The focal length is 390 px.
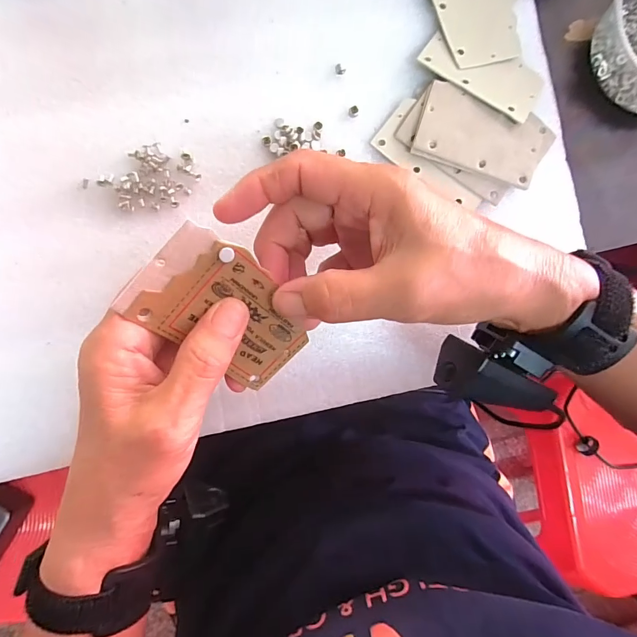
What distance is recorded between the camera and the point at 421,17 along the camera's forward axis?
0.908 feet

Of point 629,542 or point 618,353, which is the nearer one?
point 618,353

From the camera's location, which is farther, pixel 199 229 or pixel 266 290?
pixel 266 290

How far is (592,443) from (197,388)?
0.597 m

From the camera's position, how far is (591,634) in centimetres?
16.6

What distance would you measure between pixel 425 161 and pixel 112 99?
0.213 m

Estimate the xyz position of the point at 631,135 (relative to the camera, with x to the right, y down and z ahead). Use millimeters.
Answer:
(243, -142, 304)

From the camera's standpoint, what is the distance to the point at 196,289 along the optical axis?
0.178 meters

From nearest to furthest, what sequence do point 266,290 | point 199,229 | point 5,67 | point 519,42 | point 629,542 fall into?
point 199,229, point 266,290, point 5,67, point 519,42, point 629,542

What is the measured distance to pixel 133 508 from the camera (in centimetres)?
17.0

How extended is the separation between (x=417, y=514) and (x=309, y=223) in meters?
0.221

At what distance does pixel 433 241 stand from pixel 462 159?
0.453 feet

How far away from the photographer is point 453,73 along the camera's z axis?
0.269m

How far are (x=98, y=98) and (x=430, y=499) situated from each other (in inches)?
14.45

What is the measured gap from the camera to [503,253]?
167mm

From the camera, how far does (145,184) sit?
257 mm

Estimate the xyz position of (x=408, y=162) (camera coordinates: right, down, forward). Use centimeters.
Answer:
(6.2, -10.7, 26.9)

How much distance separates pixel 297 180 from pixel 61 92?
200mm

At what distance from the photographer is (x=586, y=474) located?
57.1 cm

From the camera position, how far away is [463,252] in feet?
0.535

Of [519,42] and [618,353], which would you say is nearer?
[618,353]

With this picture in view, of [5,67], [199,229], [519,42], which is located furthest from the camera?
[519,42]

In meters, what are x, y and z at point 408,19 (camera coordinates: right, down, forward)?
(0.064, -0.211, 0.276)
